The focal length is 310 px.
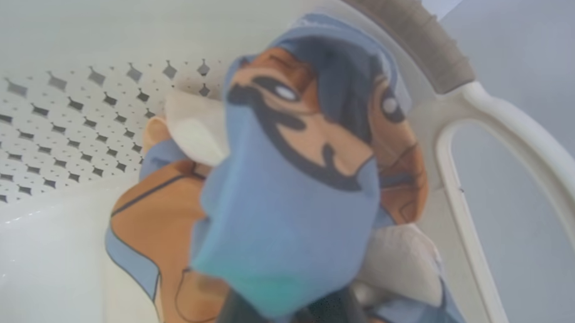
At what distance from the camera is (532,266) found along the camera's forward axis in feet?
0.843

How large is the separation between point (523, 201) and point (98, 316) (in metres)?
0.351

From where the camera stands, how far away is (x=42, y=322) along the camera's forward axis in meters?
0.166

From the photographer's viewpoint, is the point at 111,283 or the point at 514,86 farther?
the point at 514,86

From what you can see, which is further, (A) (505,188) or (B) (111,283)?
(A) (505,188)

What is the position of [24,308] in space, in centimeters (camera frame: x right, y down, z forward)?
(-14.7, 8.2, 16.6)

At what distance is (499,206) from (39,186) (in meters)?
0.331

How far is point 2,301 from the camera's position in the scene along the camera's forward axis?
16.3cm

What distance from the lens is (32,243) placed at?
0.167 metres

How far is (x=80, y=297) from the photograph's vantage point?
17.4 centimetres

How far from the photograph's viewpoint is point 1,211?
14.7 centimetres

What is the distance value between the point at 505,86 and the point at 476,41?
5.4cm

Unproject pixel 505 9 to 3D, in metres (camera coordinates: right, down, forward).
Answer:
(0.239, -0.167, 0.335)

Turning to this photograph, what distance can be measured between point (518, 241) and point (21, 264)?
36.9 centimetres

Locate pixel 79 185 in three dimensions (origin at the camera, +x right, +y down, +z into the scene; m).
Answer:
(-0.104, 0.012, 0.157)

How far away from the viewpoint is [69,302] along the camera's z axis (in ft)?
0.564

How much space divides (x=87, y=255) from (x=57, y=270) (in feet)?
0.055

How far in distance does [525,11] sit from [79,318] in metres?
0.500

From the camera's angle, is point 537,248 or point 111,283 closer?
point 111,283

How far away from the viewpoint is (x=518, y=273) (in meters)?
0.252

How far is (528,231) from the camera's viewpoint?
0.873 ft
